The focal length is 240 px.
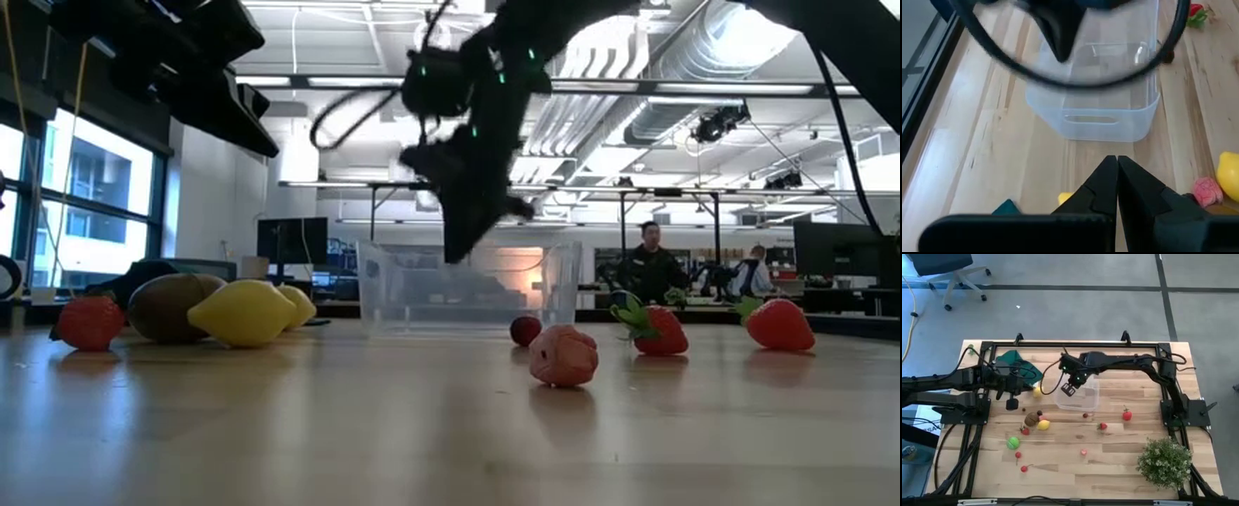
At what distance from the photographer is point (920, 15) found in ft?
7.86

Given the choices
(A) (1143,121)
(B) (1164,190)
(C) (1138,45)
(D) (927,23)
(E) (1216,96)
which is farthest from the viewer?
(D) (927,23)

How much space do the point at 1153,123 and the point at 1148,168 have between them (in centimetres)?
6.0

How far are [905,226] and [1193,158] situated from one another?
13.85 inches

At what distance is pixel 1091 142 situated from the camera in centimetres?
30.2

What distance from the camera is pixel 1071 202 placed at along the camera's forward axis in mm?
65

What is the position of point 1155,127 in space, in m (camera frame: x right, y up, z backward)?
(0.106, -0.002, -0.289)

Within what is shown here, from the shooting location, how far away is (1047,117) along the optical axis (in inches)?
10.74

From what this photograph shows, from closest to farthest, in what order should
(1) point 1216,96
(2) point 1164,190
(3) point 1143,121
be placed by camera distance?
1. (2) point 1164,190
2. (3) point 1143,121
3. (1) point 1216,96

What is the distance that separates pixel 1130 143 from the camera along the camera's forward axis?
0.29 meters

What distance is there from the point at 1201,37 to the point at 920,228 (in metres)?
0.46

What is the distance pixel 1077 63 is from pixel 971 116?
0.18 meters

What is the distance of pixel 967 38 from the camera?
47.7 centimetres

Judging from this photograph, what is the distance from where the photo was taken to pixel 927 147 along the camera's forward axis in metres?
0.36

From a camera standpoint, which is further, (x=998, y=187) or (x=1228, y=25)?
(x=1228, y=25)

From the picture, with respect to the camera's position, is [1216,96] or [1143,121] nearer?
[1143,121]

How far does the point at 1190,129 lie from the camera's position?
0.28 m

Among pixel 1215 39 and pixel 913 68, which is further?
pixel 913 68

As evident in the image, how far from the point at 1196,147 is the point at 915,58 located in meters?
2.35

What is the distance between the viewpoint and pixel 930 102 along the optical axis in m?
0.41

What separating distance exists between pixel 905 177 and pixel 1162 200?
375mm

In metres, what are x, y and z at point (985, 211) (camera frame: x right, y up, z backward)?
(-0.098, -0.101, -0.292)

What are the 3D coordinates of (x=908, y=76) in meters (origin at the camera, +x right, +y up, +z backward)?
(-1.228, 0.378, -1.961)
